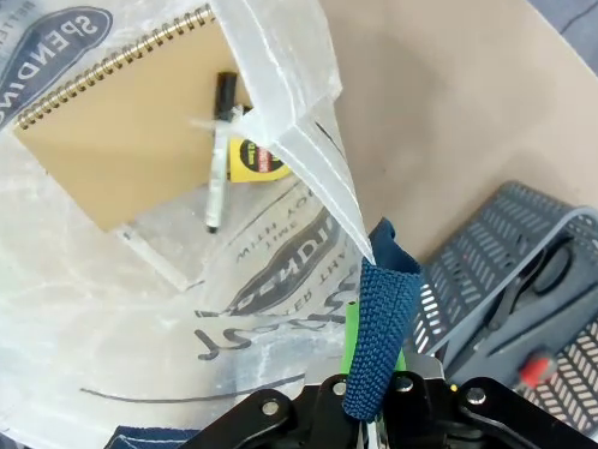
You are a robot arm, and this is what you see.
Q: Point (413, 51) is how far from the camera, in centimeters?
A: approximately 34.0 cm
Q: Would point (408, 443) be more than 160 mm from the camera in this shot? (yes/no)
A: no
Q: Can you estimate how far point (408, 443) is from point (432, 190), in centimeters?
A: approximately 31.8 cm
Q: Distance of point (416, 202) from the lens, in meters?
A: approximately 0.379 m
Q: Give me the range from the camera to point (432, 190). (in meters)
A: approximately 0.374 m
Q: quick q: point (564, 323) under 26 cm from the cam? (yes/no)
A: no
